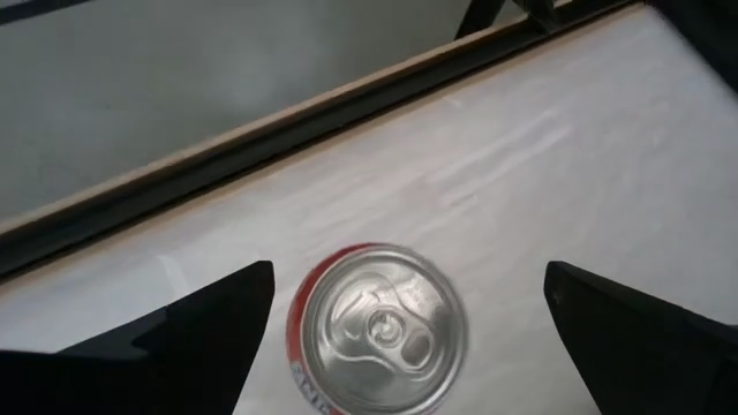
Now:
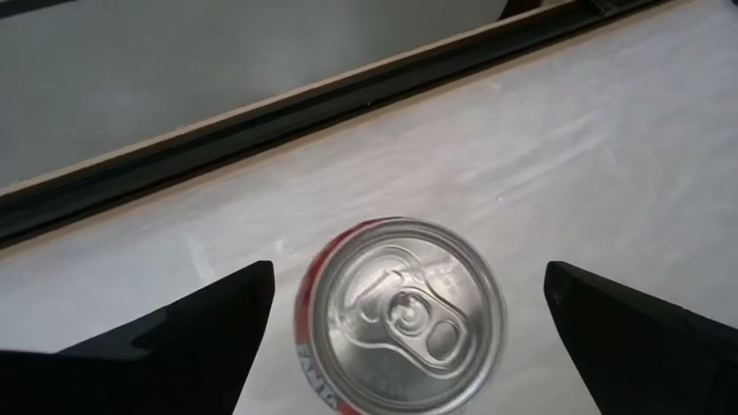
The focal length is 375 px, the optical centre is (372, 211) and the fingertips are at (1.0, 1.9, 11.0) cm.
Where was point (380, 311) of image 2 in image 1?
[362, 328]
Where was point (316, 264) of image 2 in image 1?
[303, 291]
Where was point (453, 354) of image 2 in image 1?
[425, 360]
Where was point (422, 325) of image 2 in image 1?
[398, 338]
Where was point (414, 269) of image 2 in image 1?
[388, 289]
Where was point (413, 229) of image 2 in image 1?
[385, 254]
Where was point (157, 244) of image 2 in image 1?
[142, 274]
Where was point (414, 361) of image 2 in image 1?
[393, 369]
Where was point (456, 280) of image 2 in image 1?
[423, 296]
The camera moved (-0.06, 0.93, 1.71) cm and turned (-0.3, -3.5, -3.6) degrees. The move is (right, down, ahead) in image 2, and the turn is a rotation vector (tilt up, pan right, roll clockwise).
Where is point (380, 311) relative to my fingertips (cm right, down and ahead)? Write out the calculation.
Same point in image 1: (362, 328)
Lens distortion: small
Without the rotation = (362, 328) rotated by (0.3, 3.5, 3.6) degrees = (378, 326)
Shift in y = 326 - 311 = 15 px
Pixels from centre = 326 - 211 = 115 px
Depth = (focal length × move down - pixels from centre × move ahead) / shift = (375 × 0.93 - 115 × 1.71) / 15 = (348.75 - 196.65) / 15 = 152.1 / 15 = 10.1 cm
Right of the camera = (x - centre x) × depth / focal length = (380 - 372) × 10.1 / 375 = 0.2 cm
Down from the camera = (y - centre y) × depth / focal length = (311 - 211) × 10.1 / 375 = 2.7 cm
From the fingertips = (right, down, depth) - fingertips = (0.2, 2.7, 10.1) - (1.0, 1.9, 11.0) = (-0.8, 0.8, -0.9) cm
Between the fingers? yes
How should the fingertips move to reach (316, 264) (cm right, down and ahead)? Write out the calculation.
Same point in image 1: (303, 291)
Lens distortion: small
Without the rotation = (303, 291) rotated by (0.3, 3.5, 3.6) degrees = (322, 284)
Shift in y = 284 - 264 = 20 px
Pixels from centre = 284 - 211 = 73 px
Depth = (focal length × move down - pixels from centre × move ahead) / shift = (375 × 0.93 - 73 × 1.71) / 20 = (348.75 - 124.83) / 20 = 223.92 / 20 = 11.2 cm
Right of the camera = (x - centre x) × depth / focal length = (316 - 372) × 11.2 / 375 = -1.7 cm
Down from the camera = (y - centre y) × depth / focal length = (264 - 211) × 11.2 / 375 = 1.6 cm
From the fingertips = (right, down, depth) - fingertips = (-1.7, 1.6, 11.2) - (1.0, 1.9, 11.0) = (-2.7, -0.3, 0.2) cm
Between the fingers? maybe
